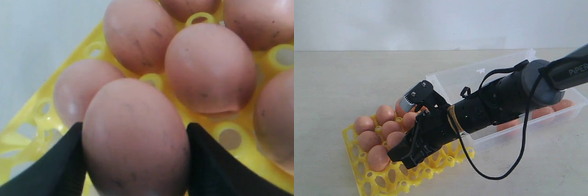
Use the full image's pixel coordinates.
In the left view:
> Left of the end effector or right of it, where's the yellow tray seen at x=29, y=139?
left
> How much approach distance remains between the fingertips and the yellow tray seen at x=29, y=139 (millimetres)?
60 mm
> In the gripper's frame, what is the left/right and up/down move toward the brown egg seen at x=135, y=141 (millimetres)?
left by 1 mm, up by 22 mm
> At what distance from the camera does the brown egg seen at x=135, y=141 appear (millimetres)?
87 mm
